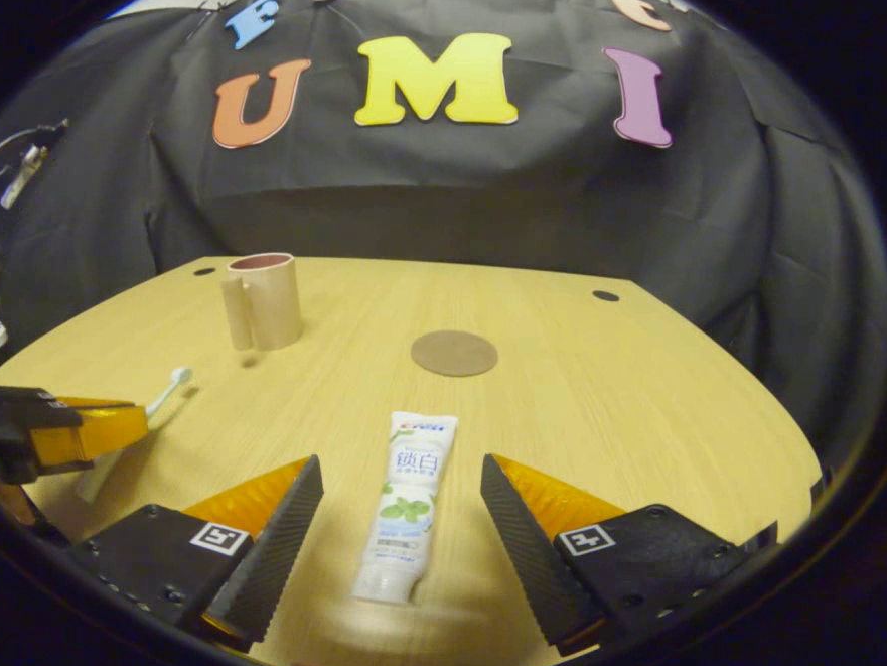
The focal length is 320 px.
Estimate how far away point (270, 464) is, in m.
0.185
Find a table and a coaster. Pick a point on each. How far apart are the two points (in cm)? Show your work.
Table: at (617, 404), depth ≈ 23.9 cm
Coaster: at (453, 352), depth ≈ 33.2 cm
Gap across the image ≈ 15.2 cm
Depth gap = 33.2 − 23.9 = 9.3 cm
Total distance = √(gap across the image² + depth gap²) = √(15.2² + 9.3²) = 17.8 cm
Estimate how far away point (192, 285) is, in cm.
53.8
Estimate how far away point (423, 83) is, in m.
0.498
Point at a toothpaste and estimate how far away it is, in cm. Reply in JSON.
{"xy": [407, 505], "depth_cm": 14.5}
